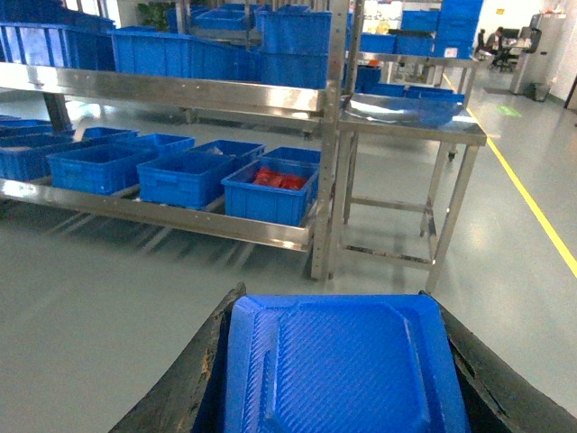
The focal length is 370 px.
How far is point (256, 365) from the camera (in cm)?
6.9
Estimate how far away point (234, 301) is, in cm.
11.2
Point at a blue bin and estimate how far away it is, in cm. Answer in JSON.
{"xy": [103, 170], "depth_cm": 164.4}
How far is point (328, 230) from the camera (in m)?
1.708
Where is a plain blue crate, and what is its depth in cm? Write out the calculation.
Position in the image: (249, 200)
Opposite edges: (222, 182), (313, 197)
Span in pixels = sqrt((313 - 222)^2 + (197 - 182)^2) = 92 px
Physical span: about 39.5 cm
Depth = focal length * physical span / span in pixels = 370 * 39.5 / 92 = 158.9 cm
